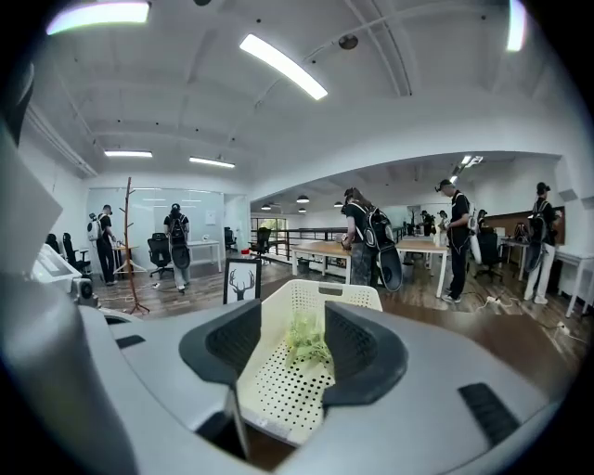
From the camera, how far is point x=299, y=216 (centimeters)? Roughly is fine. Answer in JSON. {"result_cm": 552}
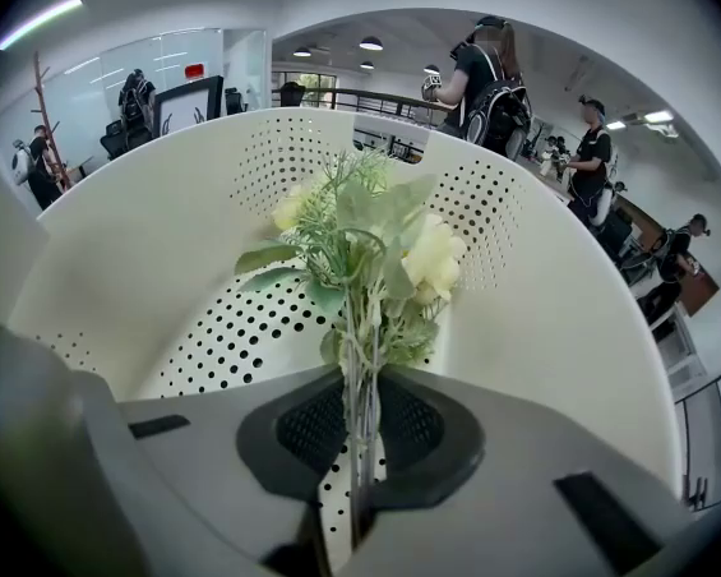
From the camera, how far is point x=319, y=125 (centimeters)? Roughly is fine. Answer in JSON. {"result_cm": 15}
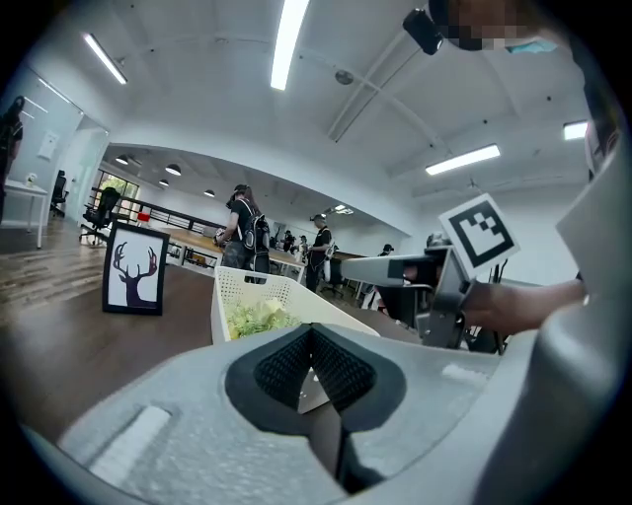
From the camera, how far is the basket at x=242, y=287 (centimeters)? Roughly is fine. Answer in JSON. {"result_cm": 42}
